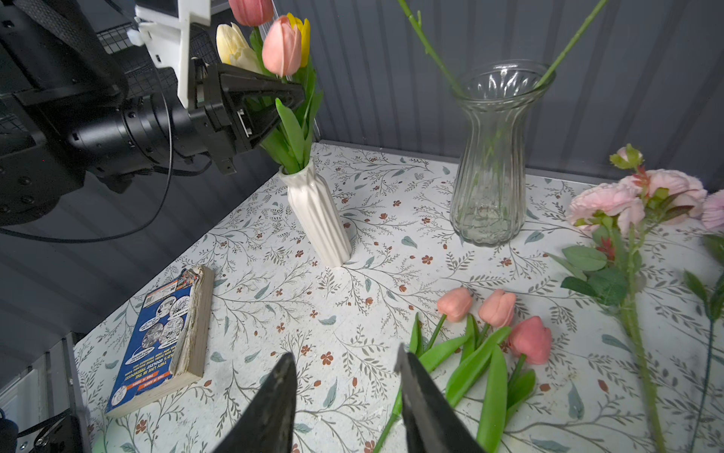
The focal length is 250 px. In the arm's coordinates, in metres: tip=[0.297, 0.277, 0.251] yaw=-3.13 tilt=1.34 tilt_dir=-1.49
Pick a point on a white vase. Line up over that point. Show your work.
White vase: at (319, 219)
Where the gripper would land: below the image
Offset right in the image ≈ -0.083 m
Offset up in the image ≈ 0.242 m
Image right, in the arm's axes = (cos(yaw), sin(yaw)) = (cos(-3.13), sin(-3.13)) = (-1.000, -0.012)
Image up, in the arm's axes = (-sin(yaw), cos(yaw)) = (0.012, -1.000)
Move = offset right · image right + offset up · image up = -0.083 · (-1.000, -0.012) + 0.242 · (0.012, -1.000) = (0.086, -0.241) m
New position = tip + move = (0.297, 0.277) + (0.086, -0.241) = (0.383, 0.036) m
Length of the move = √(0.086² + (-0.241)²) = 0.256 m
Lined up to begin with (within 0.02 m)? 0.256 ≥ 0.02, so no
